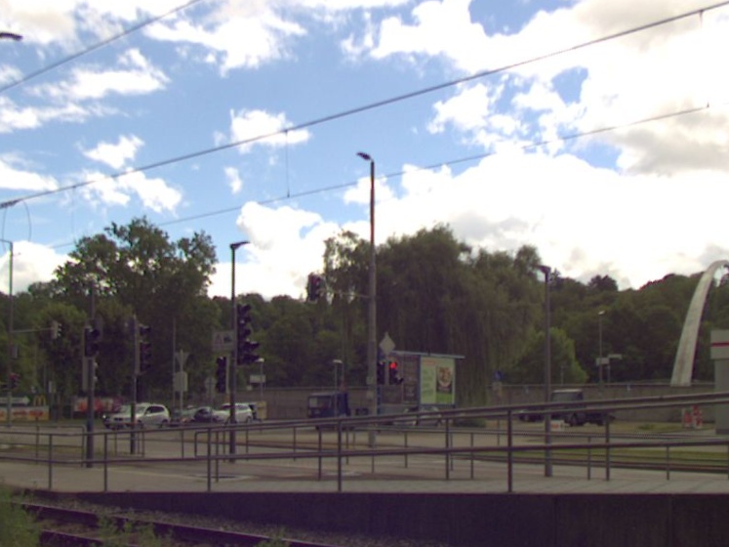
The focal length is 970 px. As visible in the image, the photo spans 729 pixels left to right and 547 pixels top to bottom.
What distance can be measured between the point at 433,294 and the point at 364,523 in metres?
56.4

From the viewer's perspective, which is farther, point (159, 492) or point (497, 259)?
point (497, 259)

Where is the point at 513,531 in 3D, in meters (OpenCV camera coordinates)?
(1.55, 2.62, 10.07)

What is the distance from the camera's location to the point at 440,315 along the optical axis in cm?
6672

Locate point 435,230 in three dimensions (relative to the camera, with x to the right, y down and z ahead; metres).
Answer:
(5.05, -2.96, 72.01)

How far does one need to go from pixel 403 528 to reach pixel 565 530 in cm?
202

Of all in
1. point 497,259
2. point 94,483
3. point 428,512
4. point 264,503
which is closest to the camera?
point 428,512

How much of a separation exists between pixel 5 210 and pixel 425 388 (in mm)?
30133

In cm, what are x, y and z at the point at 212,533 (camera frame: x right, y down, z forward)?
(-191, 316, 1186)

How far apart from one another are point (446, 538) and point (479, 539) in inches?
17.5

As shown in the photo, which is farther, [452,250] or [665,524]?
[452,250]

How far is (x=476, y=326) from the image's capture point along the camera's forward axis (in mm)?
65415

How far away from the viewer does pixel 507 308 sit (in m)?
69.1

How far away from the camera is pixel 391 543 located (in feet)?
35.8

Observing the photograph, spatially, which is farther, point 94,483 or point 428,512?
point 94,483

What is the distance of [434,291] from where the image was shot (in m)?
67.5

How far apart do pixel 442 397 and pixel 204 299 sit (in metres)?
30.2

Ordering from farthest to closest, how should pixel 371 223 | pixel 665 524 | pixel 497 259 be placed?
pixel 497 259 → pixel 371 223 → pixel 665 524

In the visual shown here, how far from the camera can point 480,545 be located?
1032cm

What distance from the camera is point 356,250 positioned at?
228 feet

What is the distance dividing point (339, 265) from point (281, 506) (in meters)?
59.5

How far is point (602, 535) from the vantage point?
9.48 m

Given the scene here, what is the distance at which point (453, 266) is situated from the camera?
2735 inches
